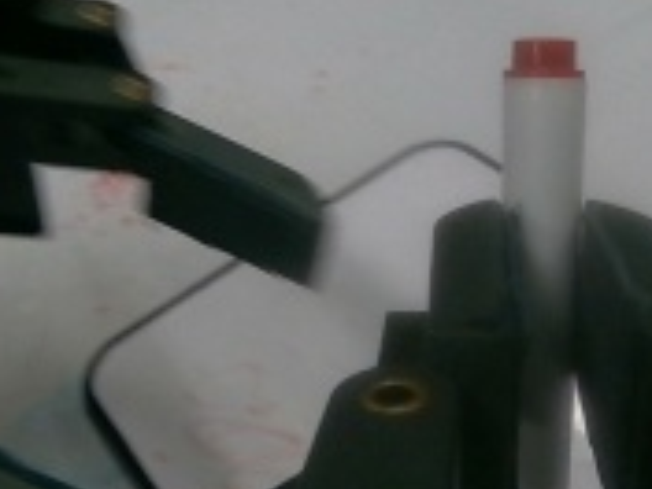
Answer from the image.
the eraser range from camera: not in view
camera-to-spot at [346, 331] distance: 9.9 inches
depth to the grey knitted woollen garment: not in frame
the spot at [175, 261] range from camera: 11.7 inches
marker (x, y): [546, 290]
